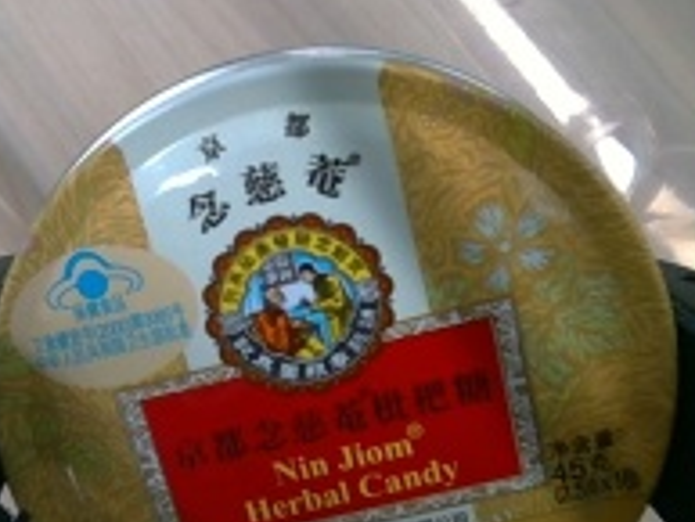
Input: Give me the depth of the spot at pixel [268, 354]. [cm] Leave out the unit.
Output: 6.8
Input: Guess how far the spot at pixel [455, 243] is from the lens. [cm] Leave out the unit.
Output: 6.7
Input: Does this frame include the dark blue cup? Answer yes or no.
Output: No
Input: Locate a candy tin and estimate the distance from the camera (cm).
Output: [329, 365], 6.8 cm
